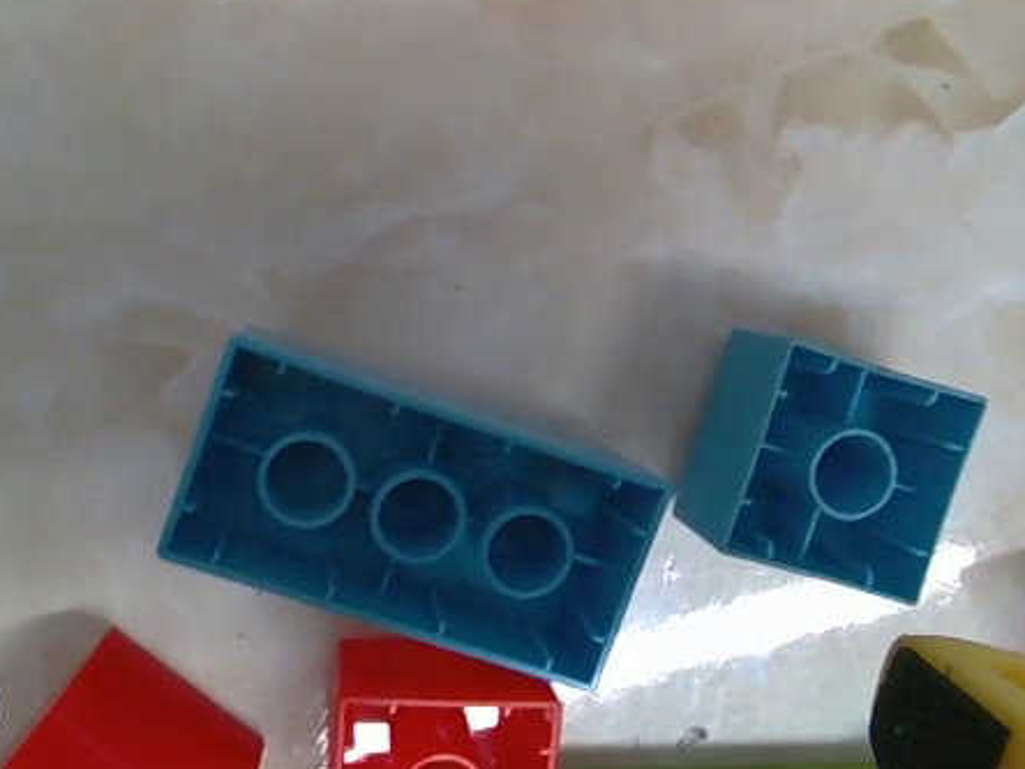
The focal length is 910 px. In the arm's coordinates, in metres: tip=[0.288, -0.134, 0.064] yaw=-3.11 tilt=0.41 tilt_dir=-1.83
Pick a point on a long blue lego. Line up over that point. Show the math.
Long blue lego: pixel (416, 511)
Where the gripper would land: (399, 575)
Offset right in the picture ≈ 0.003 m
Offset up in the picture ≈ 0.009 m
Picture right, in the arm's axes = (cos(yaw), sin(yaw)) = (cos(-3.11), sin(-3.11)) = (-1.000, -0.032)
Picture up, in the arm's axes = (-sin(yaw), cos(yaw)) = (0.032, -1.000)
Move = offset right × picture right + offset up × picture up = 0.003 × (-1.000, -0.032) + 0.009 × (0.032, -1.000) = (-0.003, -0.009) m
New position = tip + move = (0.288, -0.134) + (-0.003, -0.009) = (0.285, -0.143) m
Distance to move = √((-0.003)² + (-0.009)²) = 0.009 m
Lined up before moving (within 0.02 m)? 0.009 < 0.02, so yes
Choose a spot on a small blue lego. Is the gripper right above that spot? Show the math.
Small blue lego: pixel (834, 463)
Where the gripper would land: (399, 575)
Offset right in the picture ≈ 0.066 m
Offset up in the picture ≈ 0.014 m
Picture right, in the arm's axes = (cos(yaw), sin(yaw)) = (cos(-3.11), sin(-3.11)) = (-1.000, -0.032)
Picture up, in the arm's axes = (-sin(yaw), cos(yaw)) = (0.032, -1.000)
Move = offset right × picture right + offset up × picture up = 0.066 × (-1.000, -0.032) + 0.014 × (0.032, -1.000) = (-0.066, -0.016) m
New position = tip + move = (0.288, -0.134) + (-0.066, -0.016) = (0.222, -0.150) m
Distance to move = √((-0.066)² + (-0.016)²) = 0.068 m
Lined up (within 0.02 m)? 0.068 ≥ 0.02, so no
